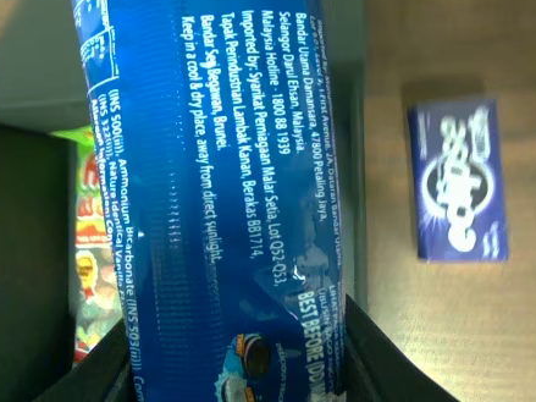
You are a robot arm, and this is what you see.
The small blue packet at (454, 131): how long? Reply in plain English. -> Estimated 7.5 centimetres.
